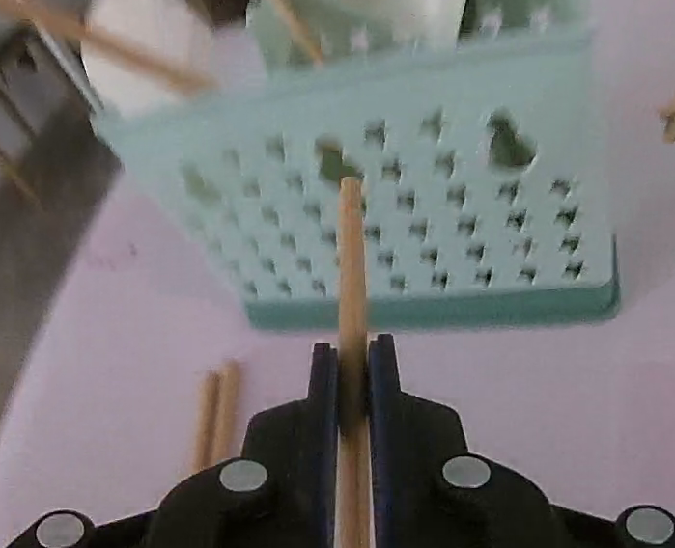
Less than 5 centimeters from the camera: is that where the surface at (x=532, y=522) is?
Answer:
no
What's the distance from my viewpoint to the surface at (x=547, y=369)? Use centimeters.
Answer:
about 23.6 centimeters
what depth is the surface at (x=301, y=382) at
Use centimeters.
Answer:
about 28.0 centimeters
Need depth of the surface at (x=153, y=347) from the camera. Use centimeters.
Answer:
about 33.0 centimeters
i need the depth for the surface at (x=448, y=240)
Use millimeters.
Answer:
about 218 millimeters
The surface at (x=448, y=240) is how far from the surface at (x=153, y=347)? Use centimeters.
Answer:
about 19.3 centimeters
